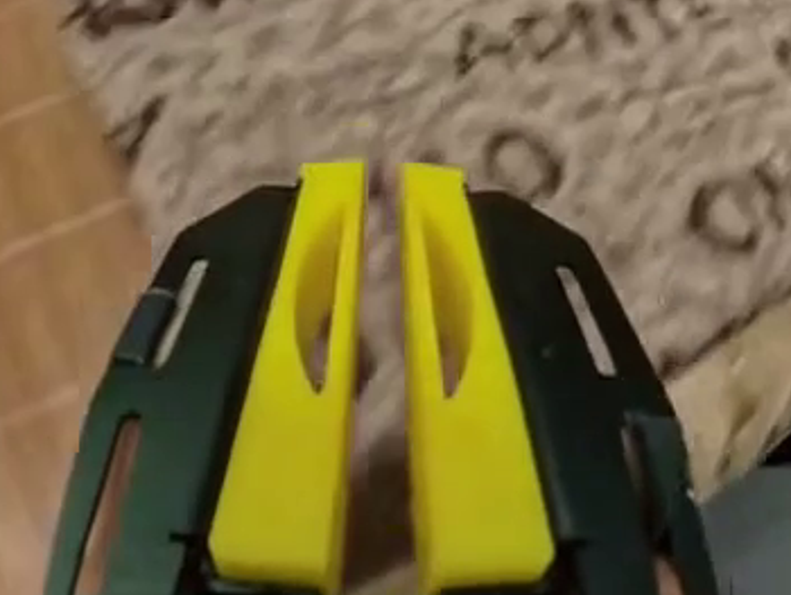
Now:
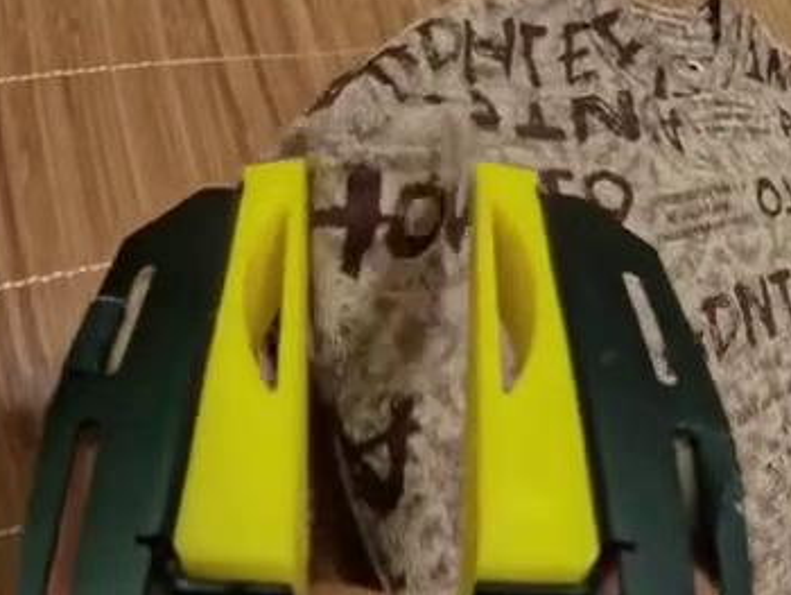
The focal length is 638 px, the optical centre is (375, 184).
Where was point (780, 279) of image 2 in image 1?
[654, 17]
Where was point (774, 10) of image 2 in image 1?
out of view
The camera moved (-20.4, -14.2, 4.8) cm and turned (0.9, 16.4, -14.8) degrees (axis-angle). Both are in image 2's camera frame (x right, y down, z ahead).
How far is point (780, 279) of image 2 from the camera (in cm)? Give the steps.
In image 1: (654, 17)
Lens distortion: too large to triangulate
Depth ≈ 41.1 cm
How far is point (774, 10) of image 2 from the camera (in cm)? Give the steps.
In image 1: out of view, so can't triangulate
Depth ≈ 65.7 cm
